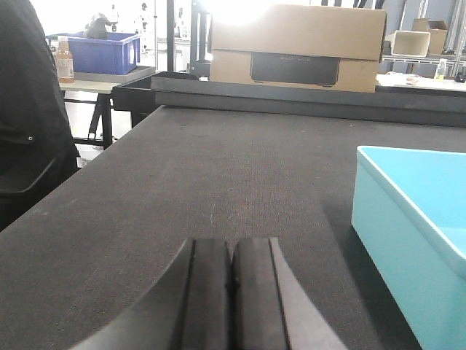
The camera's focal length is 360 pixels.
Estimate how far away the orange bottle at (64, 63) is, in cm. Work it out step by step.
Physical size ~ 17.5 cm
Endpoints: (61, 35), (66, 82)
Size in pixels = sqrt((66 - 61)**2 + (82 - 35)**2) = 47 px
Depth = focal length * physical size / size in pixels = 360 * 17.5 / 47 = 134.0 cm
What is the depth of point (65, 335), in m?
0.274
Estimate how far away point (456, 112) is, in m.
0.961
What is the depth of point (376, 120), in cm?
97.0
